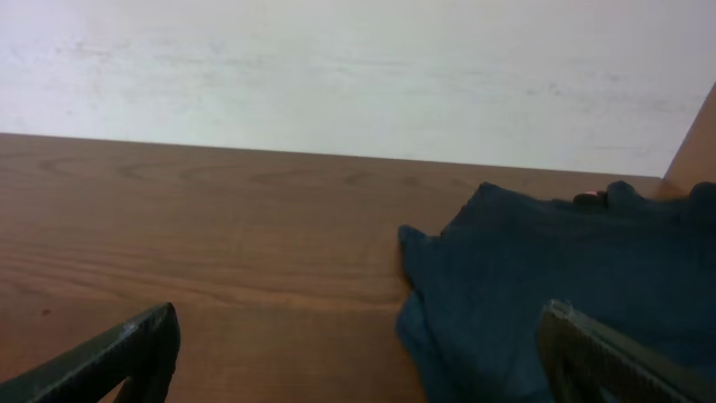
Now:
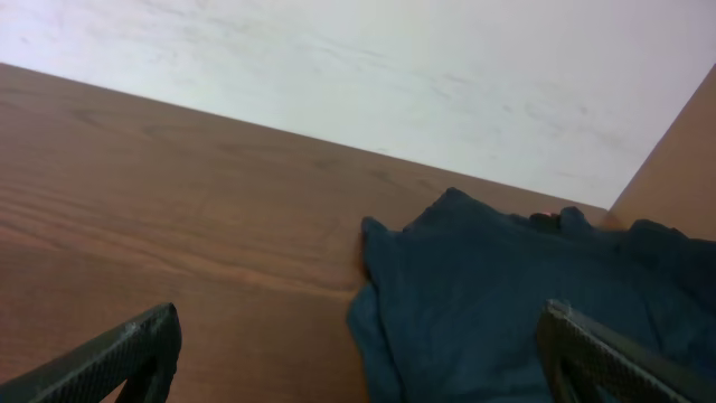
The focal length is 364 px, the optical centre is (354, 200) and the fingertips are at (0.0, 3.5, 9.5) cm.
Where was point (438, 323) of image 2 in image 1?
[488, 324]
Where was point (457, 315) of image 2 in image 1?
[506, 314]
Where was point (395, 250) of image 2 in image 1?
[433, 255]
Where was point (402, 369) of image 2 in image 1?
[457, 377]
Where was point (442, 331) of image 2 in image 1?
[493, 333]
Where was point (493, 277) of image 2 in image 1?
[540, 269]
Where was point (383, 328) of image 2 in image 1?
[433, 336]
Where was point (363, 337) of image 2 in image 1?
[415, 348]
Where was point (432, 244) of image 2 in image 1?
[472, 244]
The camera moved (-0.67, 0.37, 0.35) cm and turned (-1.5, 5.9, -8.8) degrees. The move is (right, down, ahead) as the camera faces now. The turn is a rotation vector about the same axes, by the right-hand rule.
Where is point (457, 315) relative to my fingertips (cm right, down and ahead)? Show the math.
Same point in image 1: (506, 314)
Lens distortion: small, but there's too little parallax to triangulate reliably
Estimated depth ≈ 27.5 cm
Right of the camera = (x - centre x) × depth / focal length = (457 - 354) × 27.5 / 364 = 7.8 cm
Down from the camera = (y - centre y) × depth / focal length = (315 - 200) × 27.5 / 364 = 8.7 cm
Offset = (right, down, depth) - fingertips = (7.8, 8.7, 27.5) - (0.0, 3.5, 9.5) = (7.8, 5.2, 18.0) cm
If I closed now, would that point be between the fingertips? no
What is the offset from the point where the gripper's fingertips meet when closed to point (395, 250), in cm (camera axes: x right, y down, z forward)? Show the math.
Same point in image 1: (433, 255)
Lens distortion: small
Corrected for the turn = (433, 255) rotated by (1.5, -5.9, 8.8) degrees = (386, 253)
Disparity in x = 386 - 395 = -9 px, too small to triangulate
Estimated depth ≈ 33.1 cm
Right of the camera = (x - centre x) × depth / focal length = (395 - 354) × 33.1 / 364 = 3.7 cm
Down from the camera = (y - centre y) × depth / focal length = (250 - 200) × 33.1 / 364 = 4.5 cm
Offset = (right, down, depth) - fingertips = (3.7, 4.5, 33.1) - (0.0, 3.5, 9.5) = (3.7, 1.0, 23.6) cm
If I closed now, would that point be between the fingertips? no
